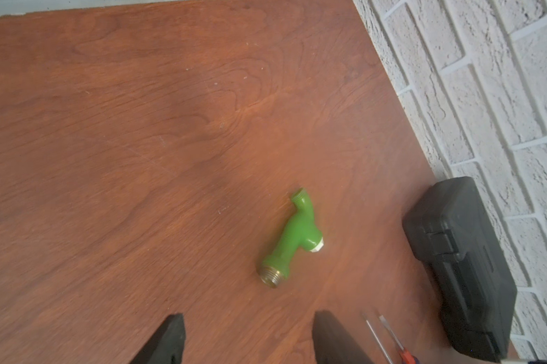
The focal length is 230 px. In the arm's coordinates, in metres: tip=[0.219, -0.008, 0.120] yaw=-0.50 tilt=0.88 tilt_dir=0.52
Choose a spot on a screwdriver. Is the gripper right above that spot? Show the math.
Screwdriver: at (403, 351)
Going straight down, the gripper lands at: (176, 283)
Offset right in the picture ≈ 0.315 m
Offset up in the picture ≈ -0.105 m
Picture right, in the arm's axes = (cos(yaw), sin(yaw)) = (cos(-0.50), sin(-0.50)) = (0.878, -0.479)
Picture up, in the arm's axes = (-sin(yaw), cos(yaw)) = (0.479, 0.878)
Move = offset right × picture right + offset up × picture up = 0.315 × (0.878, -0.479) + (-0.105) × (0.479, 0.878) = (0.226, -0.243) m
New position = tip + move = (0.219, -0.008) + (0.226, -0.243) = (0.445, -0.251) m
Length of the move = √(0.226² + (-0.243)²) = 0.332 m
Lined up (within 0.02 m)? 0.332 ≥ 0.02, so no
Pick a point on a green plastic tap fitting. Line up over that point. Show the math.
Green plastic tap fitting: at (301, 235)
Going straight down, the gripper lands at: (176, 283)
Offset right in the picture ≈ 0.118 m
Offset up in the picture ≈ 0.037 m
Picture right, in the arm's axes = (cos(yaw), sin(yaw)) = (cos(-0.50), sin(-0.50)) = (0.878, -0.479)
Picture up, in the arm's axes = (-sin(yaw), cos(yaw)) = (0.479, 0.878)
Move = offset right × picture right + offset up × picture up = 0.118 × (0.878, -0.479) + 0.037 × (0.479, 0.878) = (0.121, -0.024) m
New position = tip + move = (0.219, -0.008) + (0.121, -0.024) = (0.340, -0.032) m
Length of the move = √(0.121² + (-0.024)²) = 0.123 m
Lined up before moving (within 0.02 m)? 0.123 ≥ 0.02, so no
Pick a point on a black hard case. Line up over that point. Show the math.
Black hard case: at (449, 231)
Going straight down, the gripper lands at: (176, 283)
Offset right in the picture ≈ 0.374 m
Offset up in the picture ≈ 0.047 m
Picture right, in the arm's axes = (cos(yaw), sin(yaw)) = (cos(-0.50), sin(-0.50)) = (0.878, -0.479)
Picture up, in the arm's axes = (-sin(yaw), cos(yaw)) = (0.479, 0.878)
Move = offset right × picture right + offset up × picture up = 0.374 × (0.878, -0.479) + 0.047 × (0.479, 0.878) = (0.351, -0.138) m
New position = tip + move = (0.219, -0.008) + (0.351, -0.138) = (0.570, -0.146) m
Length of the move = √(0.351² + (-0.138)²) = 0.377 m
Lined up before moving (within 0.02 m)? 0.377 ≥ 0.02, so no
